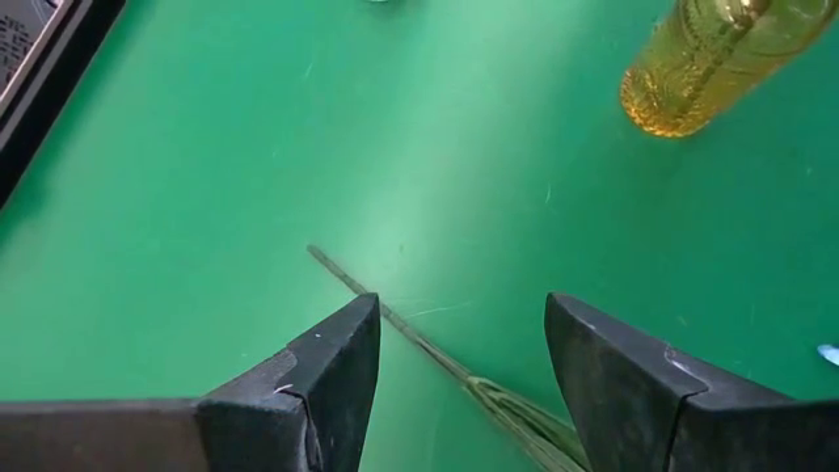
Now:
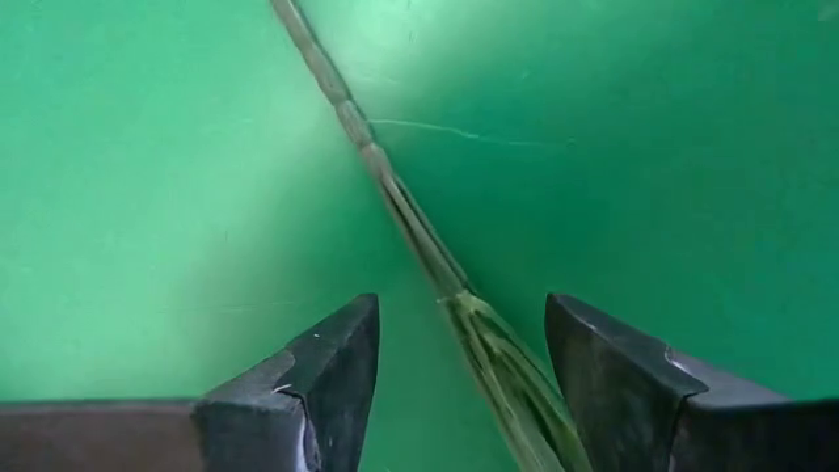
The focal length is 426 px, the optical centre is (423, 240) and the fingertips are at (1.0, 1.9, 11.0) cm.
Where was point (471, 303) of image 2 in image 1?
[476, 380]
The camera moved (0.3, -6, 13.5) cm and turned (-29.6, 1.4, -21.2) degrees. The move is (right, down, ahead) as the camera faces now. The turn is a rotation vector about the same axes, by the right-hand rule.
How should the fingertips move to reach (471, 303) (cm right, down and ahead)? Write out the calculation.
Match in image 1: (476, 380)
Lens distortion: small
With the camera's turn undone = (476, 380) rotated by (29.6, -1.4, 21.2) degrees = (452, 166)
Shift in y = 166 - 303 = -137 px
Pixels from centre = 166 - 240 = -74 px
Depth = (focal length * move down - pixels from centre * move ahead) / shift = (426 * (-6) - (-74) * 13.5) / (-137) = (-2556 - (-999)) / (-137) = -1557 / (-137) = 11.4 cm
Right of the camera = (x - centre x) * depth / focal length = (471 - 423) * 11.4 / 426 = 1.3 cm
Down from the camera = (y - centre y) * depth / focal length = (303 - 240) * 11.4 / 426 = 1.7 cm
From the fingertips = (right, down, depth) - fingertips = (1.3, 1.7, 11.4) - (1.0, 1.9, 11.0) = (0.3, -0.2, 0.4) cm
Between the fingers? yes
